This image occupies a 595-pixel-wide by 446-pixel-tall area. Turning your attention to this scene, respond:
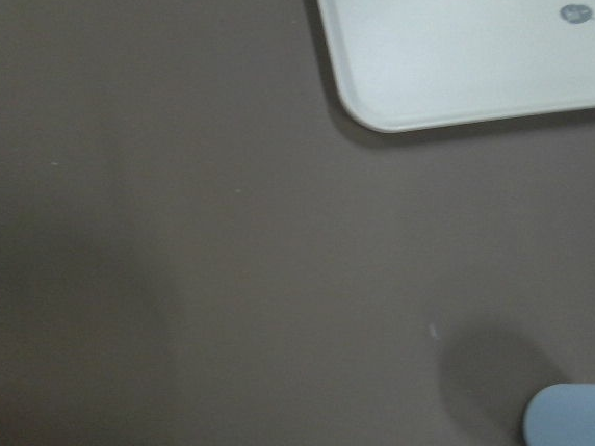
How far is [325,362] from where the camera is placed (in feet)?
0.984

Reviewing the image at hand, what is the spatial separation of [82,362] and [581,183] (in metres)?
0.354

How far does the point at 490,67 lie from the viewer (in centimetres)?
35.4

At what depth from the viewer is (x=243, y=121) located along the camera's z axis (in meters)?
0.319

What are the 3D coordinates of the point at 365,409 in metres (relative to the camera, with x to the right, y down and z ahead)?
(0.042, 0.115, 0.299)

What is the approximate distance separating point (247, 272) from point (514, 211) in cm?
18.9

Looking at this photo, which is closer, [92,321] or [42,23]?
[92,321]

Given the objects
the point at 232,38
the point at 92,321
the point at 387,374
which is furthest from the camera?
the point at 232,38

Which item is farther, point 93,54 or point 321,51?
point 321,51

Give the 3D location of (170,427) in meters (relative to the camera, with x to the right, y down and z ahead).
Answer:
(-0.075, 0.120, 0.280)

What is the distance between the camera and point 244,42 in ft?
1.078

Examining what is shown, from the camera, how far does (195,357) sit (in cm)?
28.9

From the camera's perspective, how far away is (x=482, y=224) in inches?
13.11

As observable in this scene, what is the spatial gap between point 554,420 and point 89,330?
276mm

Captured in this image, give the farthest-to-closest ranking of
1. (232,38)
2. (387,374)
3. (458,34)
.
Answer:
(458,34) > (232,38) > (387,374)

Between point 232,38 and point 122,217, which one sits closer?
point 122,217

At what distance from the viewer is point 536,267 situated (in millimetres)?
334

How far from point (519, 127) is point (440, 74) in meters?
0.068

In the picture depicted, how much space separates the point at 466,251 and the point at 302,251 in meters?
0.112

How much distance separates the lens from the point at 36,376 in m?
0.273

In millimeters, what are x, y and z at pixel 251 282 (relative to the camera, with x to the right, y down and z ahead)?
(-29, 37, 302)

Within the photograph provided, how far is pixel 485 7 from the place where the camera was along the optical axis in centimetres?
36.2

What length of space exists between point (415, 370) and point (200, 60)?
24.6cm
